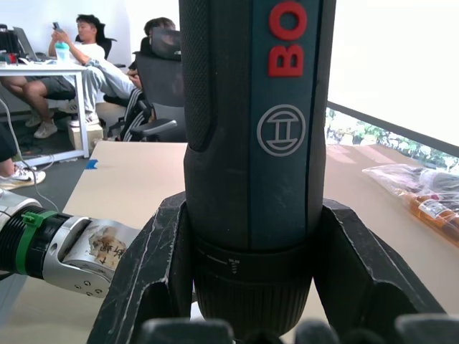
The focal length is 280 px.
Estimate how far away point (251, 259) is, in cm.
7.0
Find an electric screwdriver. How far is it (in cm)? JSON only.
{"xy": [257, 55], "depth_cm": 5.8}
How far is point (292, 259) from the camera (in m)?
0.073
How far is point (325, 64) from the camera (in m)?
0.062
